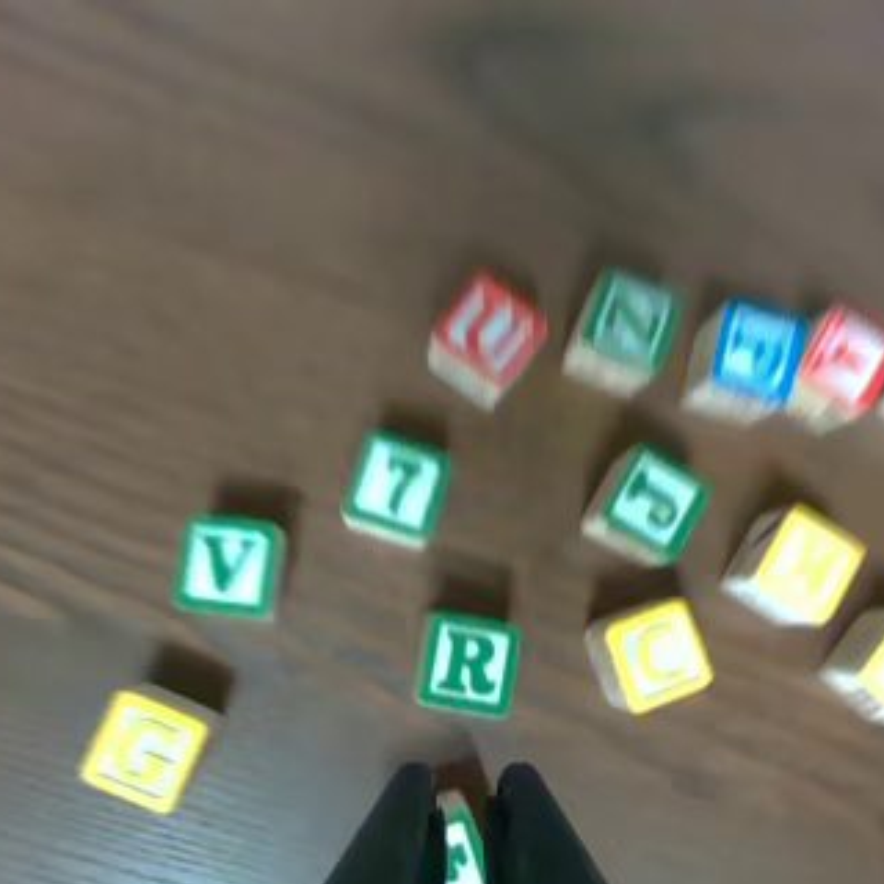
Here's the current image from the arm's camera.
(1) Do you know how wide the yellow block at (153, 736) is in millimeters? Leave out the unit.
Solution: 31
(2) Give your best guess for how wide the green block at (233, 551) is. I need it in millimeters. Leave out the unit.
Solution: 31
(3) Compute the depth of the green block at (233, 551) in camera coordinates. I need it in millimeters. Leave out the unit.
Solution: 288
(4) Wider than 50 millimeters? I mean the green-framed cube at (399, 493). (yes/no)
Solution: no
(5) Please report the distance between the lens and the green-framed cube at (399, 493). I need it in millimeters. Leave out the unit.
Solution: 296
